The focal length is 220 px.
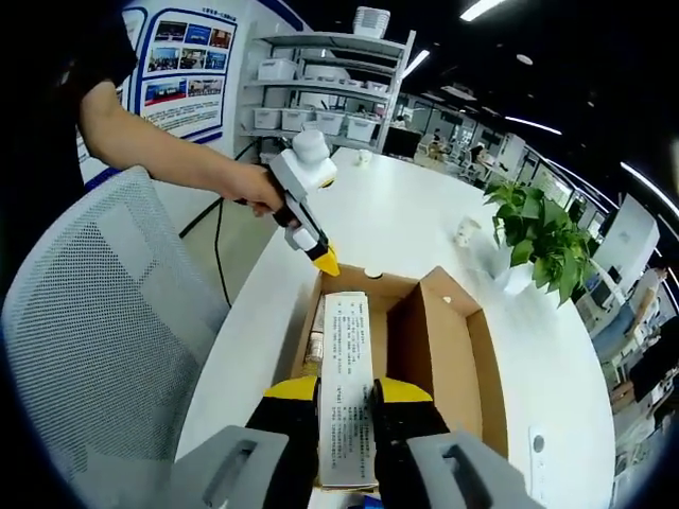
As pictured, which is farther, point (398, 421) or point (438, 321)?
point (438, 321)

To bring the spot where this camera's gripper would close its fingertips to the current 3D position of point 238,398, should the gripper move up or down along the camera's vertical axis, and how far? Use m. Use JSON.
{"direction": "down", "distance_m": 0.110}

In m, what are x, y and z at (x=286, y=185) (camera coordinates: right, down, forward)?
(-0.073, -0.106, 0.246)

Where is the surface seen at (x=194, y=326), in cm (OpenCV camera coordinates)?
(-22.8, 7.8, 27.1)

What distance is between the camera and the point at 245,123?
1.788 m

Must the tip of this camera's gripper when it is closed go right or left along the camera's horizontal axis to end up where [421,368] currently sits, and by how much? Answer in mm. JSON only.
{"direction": "right", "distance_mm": 81}

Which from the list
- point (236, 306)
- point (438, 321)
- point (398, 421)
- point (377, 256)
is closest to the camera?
point (398, 421)

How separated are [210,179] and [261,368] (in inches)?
10.31

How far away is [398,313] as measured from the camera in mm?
372

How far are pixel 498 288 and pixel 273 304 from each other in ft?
1.896

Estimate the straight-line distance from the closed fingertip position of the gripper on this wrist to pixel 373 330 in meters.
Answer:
0.238

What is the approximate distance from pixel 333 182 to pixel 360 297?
75.4 cm

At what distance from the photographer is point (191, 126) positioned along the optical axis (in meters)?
1.136

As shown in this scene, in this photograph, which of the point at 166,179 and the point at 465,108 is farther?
the point at 465,108

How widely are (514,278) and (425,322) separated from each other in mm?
426

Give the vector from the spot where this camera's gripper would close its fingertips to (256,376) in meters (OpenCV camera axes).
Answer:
(-0.138, 0.087, 0.141)

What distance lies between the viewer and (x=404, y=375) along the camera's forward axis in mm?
286

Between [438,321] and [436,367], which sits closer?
[436,367]

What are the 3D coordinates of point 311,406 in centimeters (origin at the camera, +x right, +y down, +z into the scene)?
(-1.5, 5.4, 7.9)

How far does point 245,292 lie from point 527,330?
669 millimetres

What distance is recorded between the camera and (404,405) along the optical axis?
0.079 meters

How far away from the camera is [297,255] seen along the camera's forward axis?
46.7 cm

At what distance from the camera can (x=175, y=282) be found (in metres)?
0.239

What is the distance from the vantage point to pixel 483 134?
458.0 cm

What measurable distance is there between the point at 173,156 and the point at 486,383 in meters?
0.555

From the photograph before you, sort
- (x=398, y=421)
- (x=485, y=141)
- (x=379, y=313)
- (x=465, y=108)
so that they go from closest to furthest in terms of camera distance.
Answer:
(x=398, y=421)
(x=379, y=313)
(x=465, y=108)
(x=485, y=141)

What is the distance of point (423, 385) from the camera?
23.2 cm
